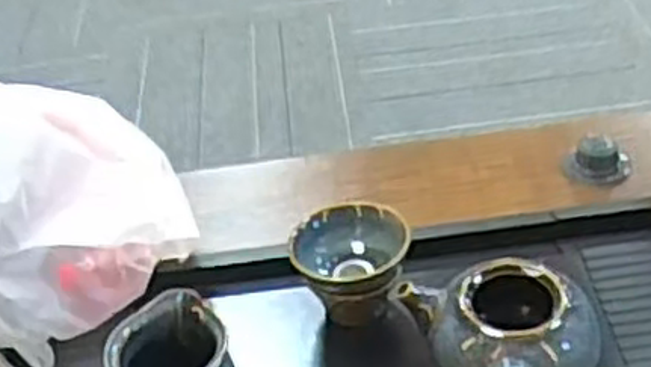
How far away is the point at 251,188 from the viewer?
31.02 inches

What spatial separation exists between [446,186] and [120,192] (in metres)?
0.25

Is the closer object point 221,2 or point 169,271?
point 169,271

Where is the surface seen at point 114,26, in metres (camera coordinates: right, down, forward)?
(-0.485, -0.360, 2.328)

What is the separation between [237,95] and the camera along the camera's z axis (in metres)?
2.06

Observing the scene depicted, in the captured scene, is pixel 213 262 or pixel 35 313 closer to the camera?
pixel 35 313

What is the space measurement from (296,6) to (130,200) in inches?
70.13

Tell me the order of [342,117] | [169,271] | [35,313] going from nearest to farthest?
[35,313] < [169,271] < [342,117]

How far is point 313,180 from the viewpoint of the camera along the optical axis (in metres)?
0.80

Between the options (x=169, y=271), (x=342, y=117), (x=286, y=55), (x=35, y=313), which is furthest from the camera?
(x=286, y=55)

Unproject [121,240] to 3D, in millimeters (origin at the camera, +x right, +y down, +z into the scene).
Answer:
(-134, 38, 665)

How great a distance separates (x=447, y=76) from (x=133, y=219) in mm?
1461

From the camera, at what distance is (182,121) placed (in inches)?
77.55

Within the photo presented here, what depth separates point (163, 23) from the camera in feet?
7.74

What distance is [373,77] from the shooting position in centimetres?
208.3

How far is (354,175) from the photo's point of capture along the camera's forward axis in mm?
794

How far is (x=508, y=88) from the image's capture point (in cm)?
202.1

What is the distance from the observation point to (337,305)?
0.64 metres

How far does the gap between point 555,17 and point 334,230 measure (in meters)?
1.67

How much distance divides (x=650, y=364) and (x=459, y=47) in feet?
5.19

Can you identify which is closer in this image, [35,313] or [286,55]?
[35,313]

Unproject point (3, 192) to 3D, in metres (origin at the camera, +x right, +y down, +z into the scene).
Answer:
(-0.197, 0.006, 0.618)

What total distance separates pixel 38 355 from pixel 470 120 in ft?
4.65
